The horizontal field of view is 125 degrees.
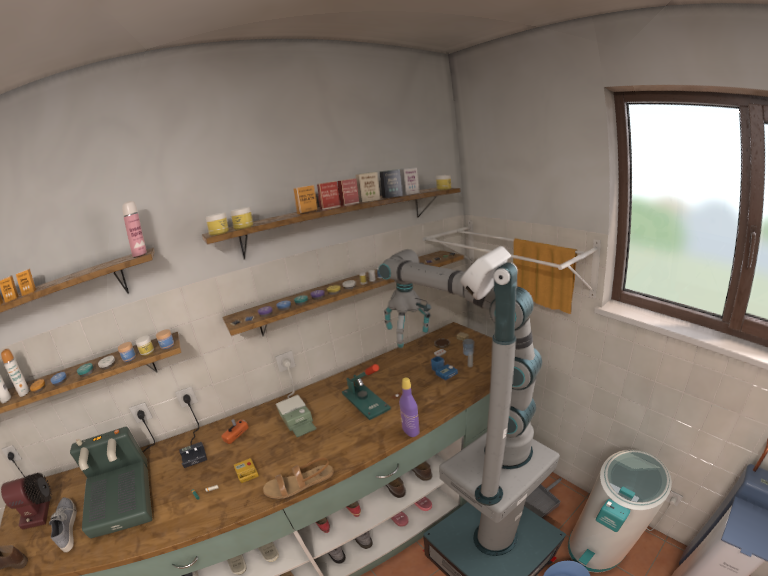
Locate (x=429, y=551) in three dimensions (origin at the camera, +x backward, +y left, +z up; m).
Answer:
(-1.376, -0.222, -1.286)

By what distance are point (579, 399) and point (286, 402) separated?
147.1cm

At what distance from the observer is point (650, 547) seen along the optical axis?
1136 millimetres

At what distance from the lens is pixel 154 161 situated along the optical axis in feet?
3.470

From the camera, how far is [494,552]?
3.900ft

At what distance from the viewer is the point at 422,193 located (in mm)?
1562

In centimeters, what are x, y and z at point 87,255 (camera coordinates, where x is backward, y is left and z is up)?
(-98.1, 110.2, 12.1)

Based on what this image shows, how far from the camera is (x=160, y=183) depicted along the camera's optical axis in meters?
1.093

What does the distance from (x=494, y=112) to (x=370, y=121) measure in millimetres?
636

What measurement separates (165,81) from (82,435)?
1.509m

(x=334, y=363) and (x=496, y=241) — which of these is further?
(x=496, y=241)

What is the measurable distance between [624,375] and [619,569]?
106.2 centimetres

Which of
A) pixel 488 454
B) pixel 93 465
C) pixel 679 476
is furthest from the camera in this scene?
pixel 679 476

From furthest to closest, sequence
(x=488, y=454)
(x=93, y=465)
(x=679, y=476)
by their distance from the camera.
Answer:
1. (x=679, y=476)
2. (x=93, y=465)
3. (x=488, y=454)

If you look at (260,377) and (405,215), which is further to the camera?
(405,215)

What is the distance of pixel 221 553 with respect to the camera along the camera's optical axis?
2.945ft

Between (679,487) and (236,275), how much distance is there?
233.2 cm

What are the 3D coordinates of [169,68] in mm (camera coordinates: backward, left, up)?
(-981, 814, 833)

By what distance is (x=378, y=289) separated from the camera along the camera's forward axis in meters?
1.767

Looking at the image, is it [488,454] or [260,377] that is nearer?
[488,454]

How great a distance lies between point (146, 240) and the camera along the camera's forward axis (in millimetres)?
1111

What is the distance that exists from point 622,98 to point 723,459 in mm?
1664

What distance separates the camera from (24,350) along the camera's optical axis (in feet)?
2.816
